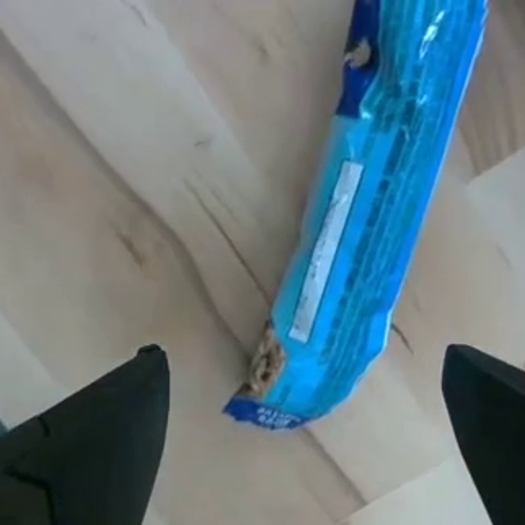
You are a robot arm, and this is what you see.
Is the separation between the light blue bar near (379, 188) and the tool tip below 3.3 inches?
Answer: Yes.
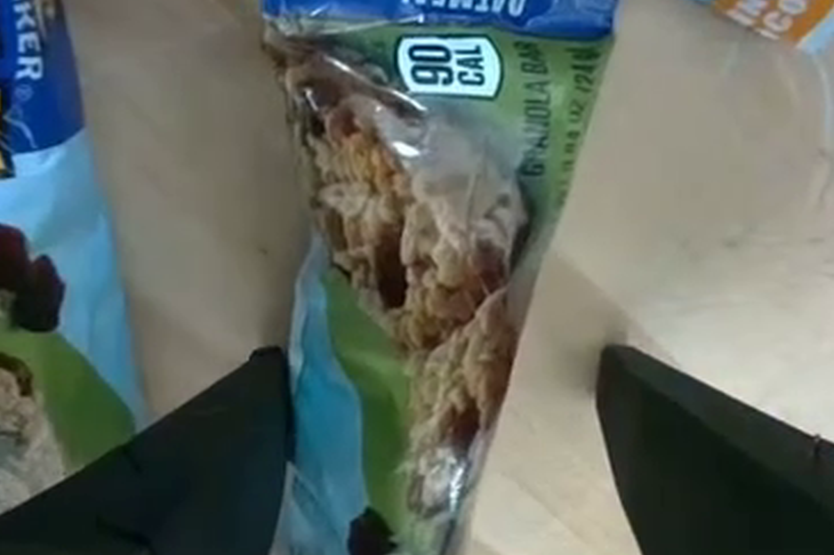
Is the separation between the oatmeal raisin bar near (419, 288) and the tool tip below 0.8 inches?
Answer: No.
